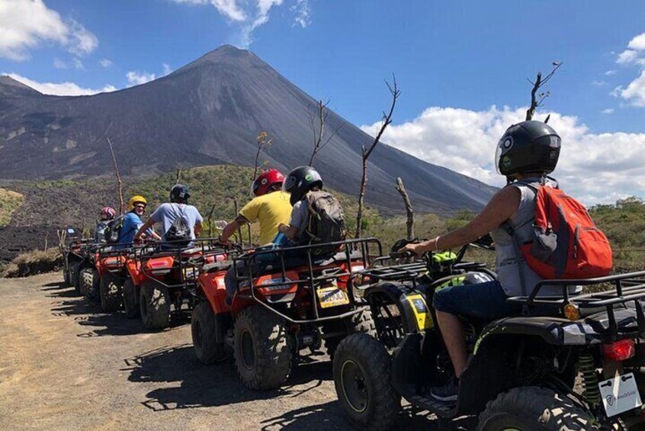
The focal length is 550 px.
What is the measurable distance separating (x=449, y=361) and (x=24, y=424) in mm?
3599

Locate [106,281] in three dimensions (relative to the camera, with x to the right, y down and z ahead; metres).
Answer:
(-4.12, 1.25, 10.47)

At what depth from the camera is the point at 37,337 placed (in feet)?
27.6

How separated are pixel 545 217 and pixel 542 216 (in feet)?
0.06

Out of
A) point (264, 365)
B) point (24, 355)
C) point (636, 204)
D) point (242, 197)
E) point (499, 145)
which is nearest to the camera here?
point (499, 145)

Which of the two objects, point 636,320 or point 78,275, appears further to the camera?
point 78,275

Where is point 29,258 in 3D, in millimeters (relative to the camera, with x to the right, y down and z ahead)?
(-11045, 1637, 20672)

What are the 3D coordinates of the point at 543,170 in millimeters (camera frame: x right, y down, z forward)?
(1249, -255, 3105)

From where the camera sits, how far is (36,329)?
903cm

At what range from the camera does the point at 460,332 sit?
3.38 m

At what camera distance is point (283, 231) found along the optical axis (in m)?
5.33

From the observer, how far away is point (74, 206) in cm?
5781

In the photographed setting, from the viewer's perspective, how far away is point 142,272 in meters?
8.20

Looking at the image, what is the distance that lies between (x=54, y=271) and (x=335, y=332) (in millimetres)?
17917

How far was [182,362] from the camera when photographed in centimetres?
661

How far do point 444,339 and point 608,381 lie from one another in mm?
1006

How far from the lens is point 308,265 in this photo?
539 cm

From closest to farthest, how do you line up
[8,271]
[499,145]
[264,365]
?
1. [499,145]
2. [264,365]
3. [8,271]

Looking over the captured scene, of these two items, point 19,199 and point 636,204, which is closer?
point 636,204

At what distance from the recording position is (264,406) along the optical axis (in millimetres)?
4883

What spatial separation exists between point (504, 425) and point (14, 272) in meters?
22.0

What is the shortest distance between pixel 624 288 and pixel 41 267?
69.8ft
